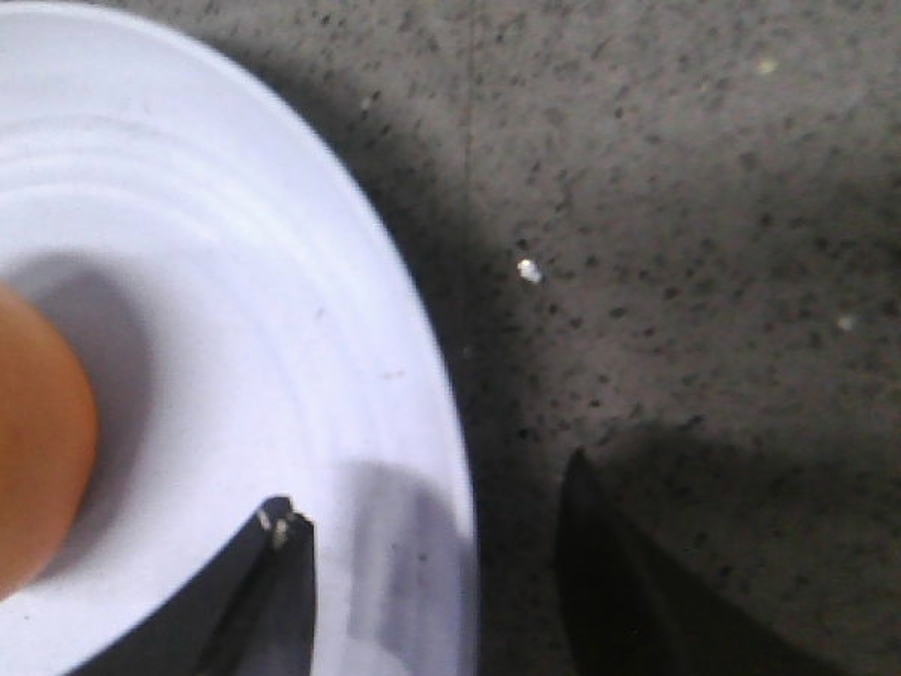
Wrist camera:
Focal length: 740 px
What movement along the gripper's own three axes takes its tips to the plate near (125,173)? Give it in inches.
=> left 2.7, up 1.9, forward 2.7
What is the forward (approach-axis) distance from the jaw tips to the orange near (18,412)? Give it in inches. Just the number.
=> 0.7
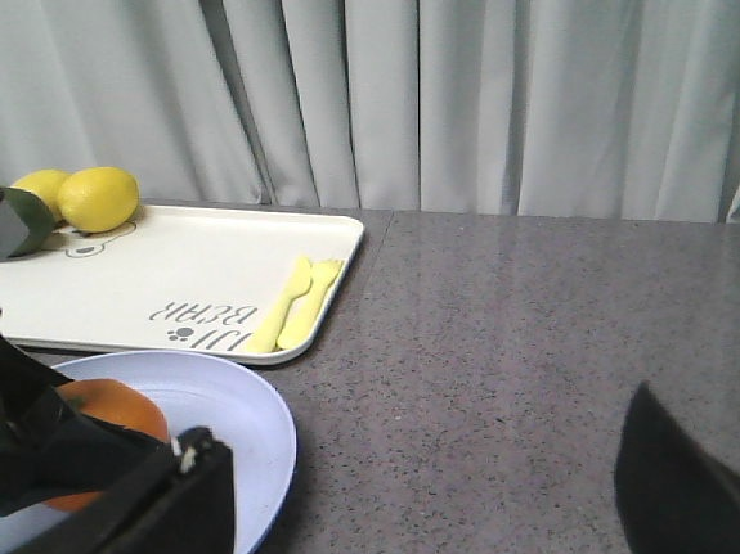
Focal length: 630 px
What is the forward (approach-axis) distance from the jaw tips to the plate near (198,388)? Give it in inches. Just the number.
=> 10.8
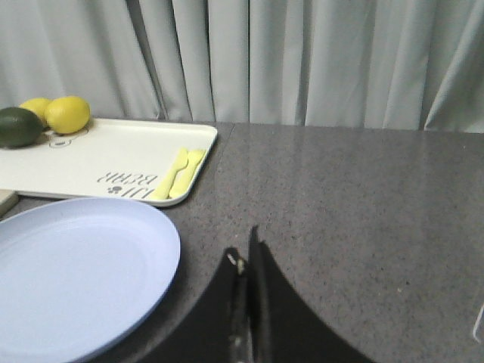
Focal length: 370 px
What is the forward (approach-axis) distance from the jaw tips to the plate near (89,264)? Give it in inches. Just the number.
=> 9.5
